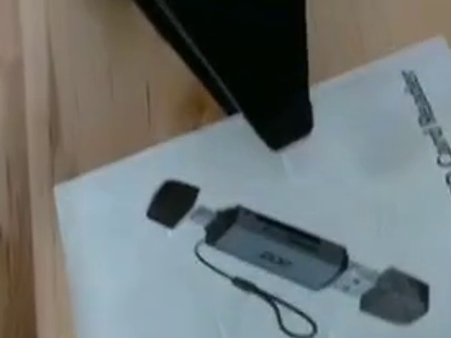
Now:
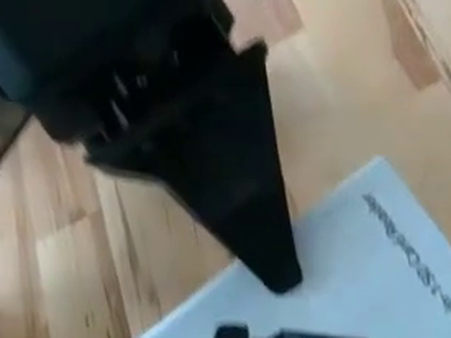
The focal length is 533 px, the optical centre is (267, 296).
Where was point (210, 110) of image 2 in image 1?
moved
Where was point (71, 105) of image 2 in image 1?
moved
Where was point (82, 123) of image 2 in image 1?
moved
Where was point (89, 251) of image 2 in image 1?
out of view
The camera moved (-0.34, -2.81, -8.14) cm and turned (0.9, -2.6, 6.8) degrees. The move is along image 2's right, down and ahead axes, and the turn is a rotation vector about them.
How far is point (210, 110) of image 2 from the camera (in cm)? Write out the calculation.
Match in image 1: it moved, so can't triangulate
Estimated depth ≈ 17.1 cm
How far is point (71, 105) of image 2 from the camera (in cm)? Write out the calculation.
Match in image 1: it moved, so can't triangulate
Estimated depth ≈ 15.3 cm
